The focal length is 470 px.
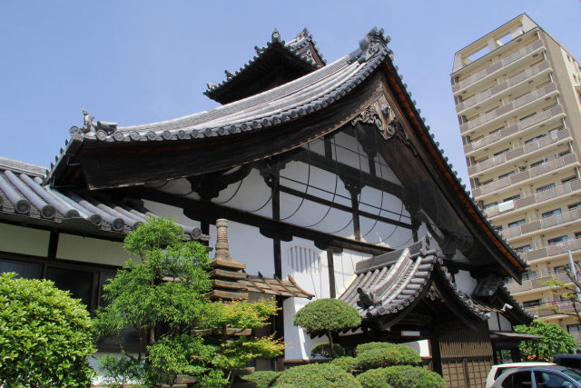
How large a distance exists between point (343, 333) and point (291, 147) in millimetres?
4732

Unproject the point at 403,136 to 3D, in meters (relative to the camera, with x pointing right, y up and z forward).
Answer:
(3.16, 1.60, 13.05)

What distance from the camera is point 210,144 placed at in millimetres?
8641

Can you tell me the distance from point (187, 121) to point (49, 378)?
24.9ft

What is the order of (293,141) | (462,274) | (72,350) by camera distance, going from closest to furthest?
(72,350) → (293,141) → (462,274)

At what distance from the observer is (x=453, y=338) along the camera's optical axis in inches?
511

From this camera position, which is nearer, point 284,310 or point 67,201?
point 67,201

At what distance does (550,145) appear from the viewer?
4569 centimetres

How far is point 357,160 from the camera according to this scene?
14.3 meters

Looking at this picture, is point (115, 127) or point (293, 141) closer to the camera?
point (115, 127)

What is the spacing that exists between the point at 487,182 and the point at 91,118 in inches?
2018

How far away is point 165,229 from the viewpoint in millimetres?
5926

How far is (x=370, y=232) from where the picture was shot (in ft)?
45.2

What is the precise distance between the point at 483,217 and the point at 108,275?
1124 centimetres

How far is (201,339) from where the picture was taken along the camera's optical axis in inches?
233

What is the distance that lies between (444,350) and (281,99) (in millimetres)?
7941

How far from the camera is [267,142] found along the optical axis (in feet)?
31.3

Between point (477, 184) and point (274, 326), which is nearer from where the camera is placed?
point (274, 326)

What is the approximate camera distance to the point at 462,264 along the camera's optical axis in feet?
52.8

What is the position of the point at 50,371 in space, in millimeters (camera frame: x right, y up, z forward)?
(-2405, -1773, 4684)

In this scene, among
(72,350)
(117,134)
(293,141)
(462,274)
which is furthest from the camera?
(462,274)

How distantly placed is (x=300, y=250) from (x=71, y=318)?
7.15 meters

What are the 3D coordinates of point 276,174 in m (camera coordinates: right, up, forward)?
(-0.35, 0.47, 11.53)
